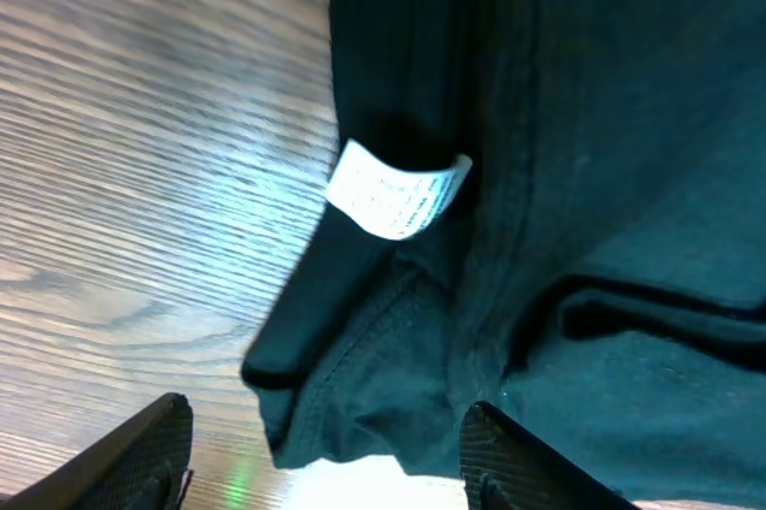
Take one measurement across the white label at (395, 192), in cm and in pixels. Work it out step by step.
Actual span ≈ 3.0 cm
Endpoints: (329, 183), (451, 200)
Span in the image = √((451 - 329)² + (200 - 183)²) = 123 px
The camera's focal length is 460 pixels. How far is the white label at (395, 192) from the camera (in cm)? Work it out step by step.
Depth = focal length × actual span / span in the image = 460 × 3.0 / 123 = 11.2 cm
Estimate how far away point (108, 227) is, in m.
0.140
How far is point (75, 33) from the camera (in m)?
0.106
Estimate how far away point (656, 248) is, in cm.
11.2
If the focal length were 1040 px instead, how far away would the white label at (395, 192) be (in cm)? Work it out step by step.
Depth = focal length × actual span / span in the image = 1040 × 3.0 / 123 = 25.4 cm
